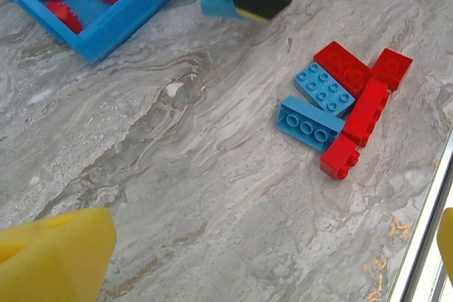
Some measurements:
fingers to the small light blue plastic brick @ <302, 120> how far 232 millimeters
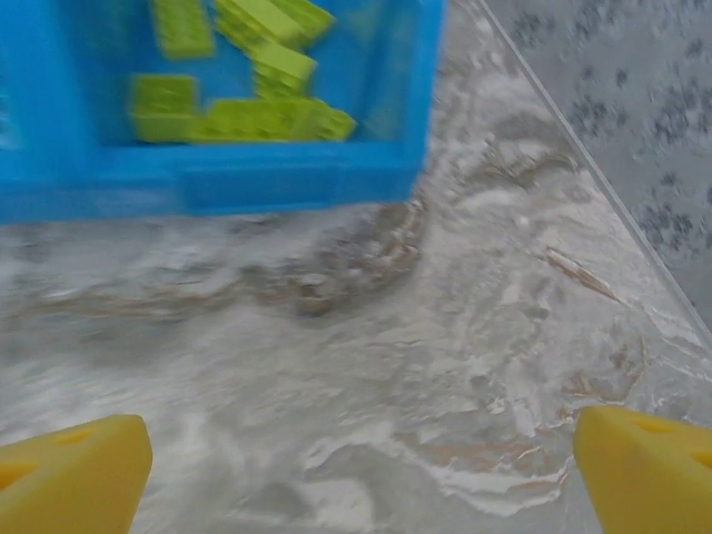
fingers to the blue tray @ <72, 160> how far 157 millimeters
